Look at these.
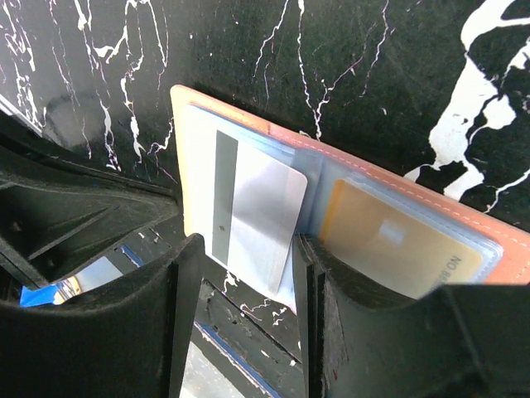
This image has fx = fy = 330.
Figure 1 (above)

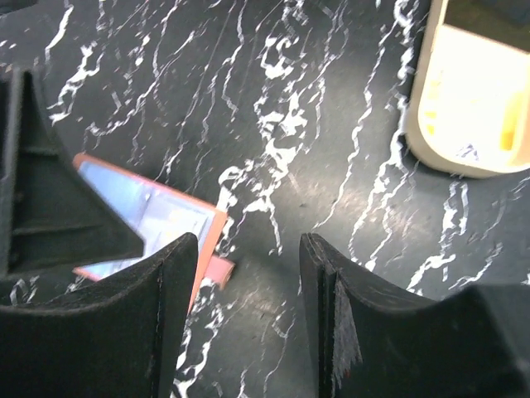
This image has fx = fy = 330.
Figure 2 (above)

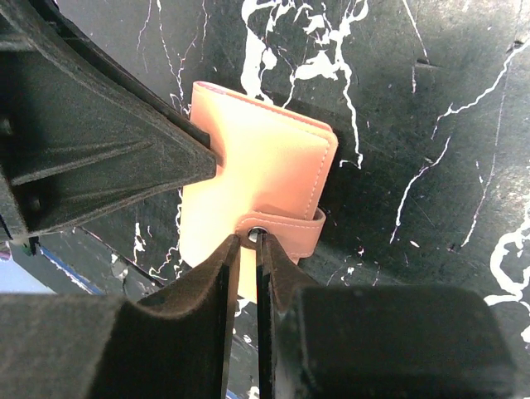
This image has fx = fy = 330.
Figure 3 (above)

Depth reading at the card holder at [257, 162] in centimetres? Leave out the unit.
15.1
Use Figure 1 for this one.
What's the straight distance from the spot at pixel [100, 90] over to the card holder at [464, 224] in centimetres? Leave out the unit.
22.2
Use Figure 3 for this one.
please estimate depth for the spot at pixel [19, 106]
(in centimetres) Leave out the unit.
10.1
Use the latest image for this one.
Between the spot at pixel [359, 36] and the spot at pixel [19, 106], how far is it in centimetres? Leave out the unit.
12.3
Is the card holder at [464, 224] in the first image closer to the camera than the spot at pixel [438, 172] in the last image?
Yep
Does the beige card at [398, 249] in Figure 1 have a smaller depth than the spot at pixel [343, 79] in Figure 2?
Yep
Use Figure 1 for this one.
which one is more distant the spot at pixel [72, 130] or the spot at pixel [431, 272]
spot at pixel [72, 130]
